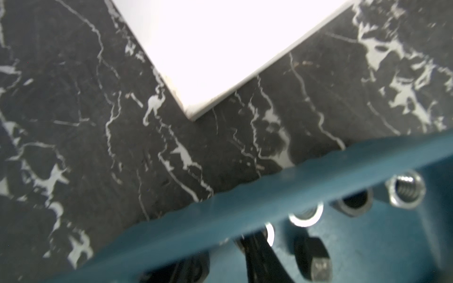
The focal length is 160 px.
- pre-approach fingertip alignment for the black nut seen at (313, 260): 5.0 centimetres to the right and 0.6 centimetres down
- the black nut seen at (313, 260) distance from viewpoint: 8.6 centimetres
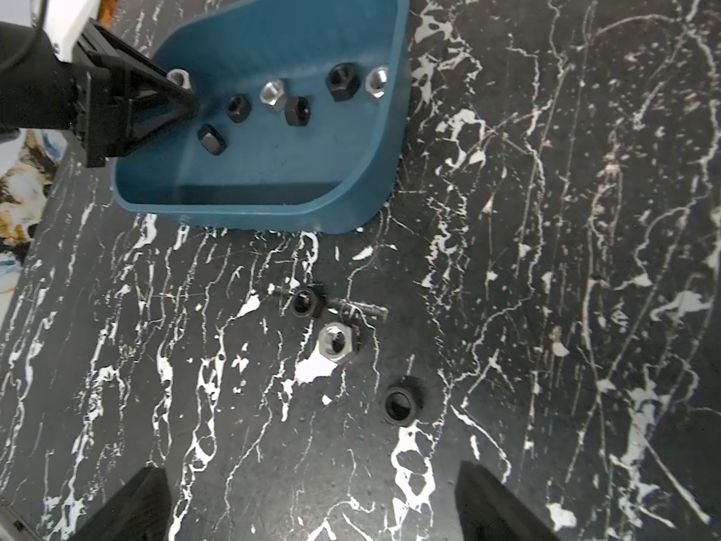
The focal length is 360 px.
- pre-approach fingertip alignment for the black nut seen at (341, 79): 1.9 centimetres to the right and 9.0 centimetres up
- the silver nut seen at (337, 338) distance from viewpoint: 24.9 centimetres
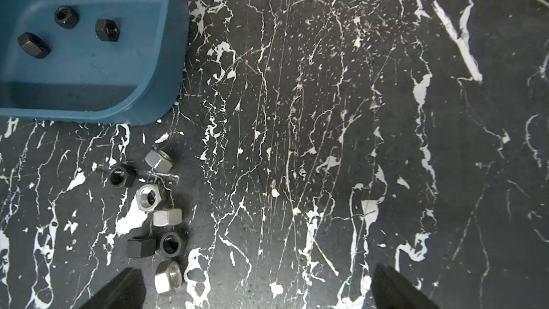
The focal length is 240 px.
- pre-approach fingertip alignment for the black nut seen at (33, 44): 25.6 centimetres to the left and 5.5 centimetres up
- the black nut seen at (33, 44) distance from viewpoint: 27.3 centimetres
